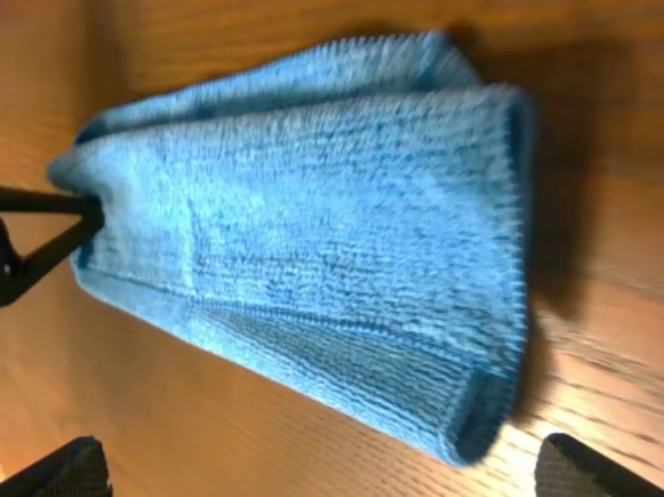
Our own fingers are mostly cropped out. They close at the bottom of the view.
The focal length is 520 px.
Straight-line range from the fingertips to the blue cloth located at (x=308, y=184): 98 millimeters.
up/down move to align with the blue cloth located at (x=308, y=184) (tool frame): Up by 31 millimeters.
